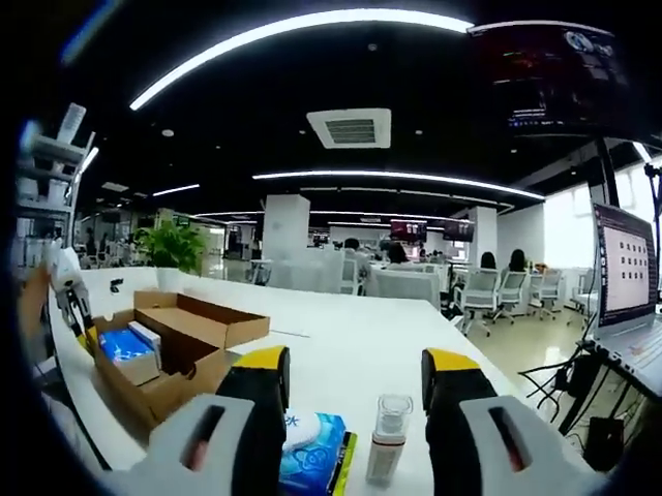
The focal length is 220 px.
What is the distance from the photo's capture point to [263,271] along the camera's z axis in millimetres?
4318

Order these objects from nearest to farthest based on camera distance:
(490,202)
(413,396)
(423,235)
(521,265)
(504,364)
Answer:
(413,396)
(504,364)
(521,265)
(423,235)
(490,202)

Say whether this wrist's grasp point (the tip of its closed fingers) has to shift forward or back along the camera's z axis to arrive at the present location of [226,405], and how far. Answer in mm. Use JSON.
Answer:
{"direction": "back", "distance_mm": 79}

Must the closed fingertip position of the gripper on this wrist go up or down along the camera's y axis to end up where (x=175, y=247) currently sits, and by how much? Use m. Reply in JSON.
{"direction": "up", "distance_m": 0.075}

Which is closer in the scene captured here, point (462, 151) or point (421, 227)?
point (462, 151)

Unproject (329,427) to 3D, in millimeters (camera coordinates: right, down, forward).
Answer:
(-20, 180, 170)

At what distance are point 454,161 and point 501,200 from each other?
2290 mm

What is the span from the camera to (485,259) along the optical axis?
7.996ft

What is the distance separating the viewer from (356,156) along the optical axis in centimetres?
332.3

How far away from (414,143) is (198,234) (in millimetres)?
2935

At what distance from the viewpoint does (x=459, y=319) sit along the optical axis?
4.098 feet

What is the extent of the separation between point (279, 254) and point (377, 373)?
111.0 centimetres

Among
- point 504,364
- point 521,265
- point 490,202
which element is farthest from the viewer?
point 490,202

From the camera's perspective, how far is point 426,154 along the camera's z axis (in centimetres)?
301.9

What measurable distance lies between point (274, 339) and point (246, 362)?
48.8 centimetres

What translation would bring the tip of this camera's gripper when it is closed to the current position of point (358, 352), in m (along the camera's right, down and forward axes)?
(0.012, 0.185, 0.353)

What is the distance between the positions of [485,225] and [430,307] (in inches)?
183.26

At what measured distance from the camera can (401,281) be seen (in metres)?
1.20

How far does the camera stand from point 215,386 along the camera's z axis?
0.22 meters

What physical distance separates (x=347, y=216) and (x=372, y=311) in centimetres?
386.4

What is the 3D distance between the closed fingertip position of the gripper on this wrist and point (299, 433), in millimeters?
130

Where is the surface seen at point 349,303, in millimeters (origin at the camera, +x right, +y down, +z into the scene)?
(2, 235, 984)

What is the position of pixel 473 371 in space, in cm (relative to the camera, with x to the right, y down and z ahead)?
(5.3, 5.1, 7.2)

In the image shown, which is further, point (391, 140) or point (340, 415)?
point (391, 140)

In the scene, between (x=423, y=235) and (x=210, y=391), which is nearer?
(x=210, y=391)

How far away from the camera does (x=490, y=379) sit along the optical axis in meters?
0.31

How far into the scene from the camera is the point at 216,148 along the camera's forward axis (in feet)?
9.29
